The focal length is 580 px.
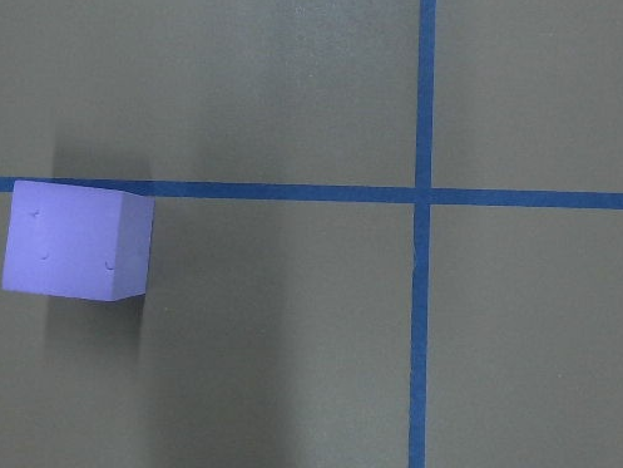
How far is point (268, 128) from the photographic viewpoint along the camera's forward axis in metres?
0.370

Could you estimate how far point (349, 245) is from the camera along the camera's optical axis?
1.204 feet

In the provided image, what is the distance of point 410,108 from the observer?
0.369 metres

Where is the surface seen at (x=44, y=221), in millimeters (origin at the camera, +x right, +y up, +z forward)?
(-145, 7, 310)

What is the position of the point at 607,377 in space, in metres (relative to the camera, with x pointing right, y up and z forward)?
(0.183, -0.088, 0.363)

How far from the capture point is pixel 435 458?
0.363m

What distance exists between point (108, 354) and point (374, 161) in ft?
0.686

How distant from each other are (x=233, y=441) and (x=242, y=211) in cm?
14.4

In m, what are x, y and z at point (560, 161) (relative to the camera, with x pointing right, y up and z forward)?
(0.157, 0.046, 0.367)

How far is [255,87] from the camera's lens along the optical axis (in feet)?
1.216

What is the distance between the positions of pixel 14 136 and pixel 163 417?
0.206 metres

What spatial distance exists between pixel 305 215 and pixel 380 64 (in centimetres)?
10.8

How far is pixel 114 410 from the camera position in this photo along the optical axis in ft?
1.198

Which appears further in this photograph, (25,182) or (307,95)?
(307,95)

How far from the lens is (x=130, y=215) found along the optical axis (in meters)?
0.328

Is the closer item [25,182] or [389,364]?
[25,182]

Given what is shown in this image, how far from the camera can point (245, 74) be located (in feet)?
1.217

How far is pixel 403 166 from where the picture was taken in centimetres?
36.8

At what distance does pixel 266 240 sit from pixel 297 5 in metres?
0.153
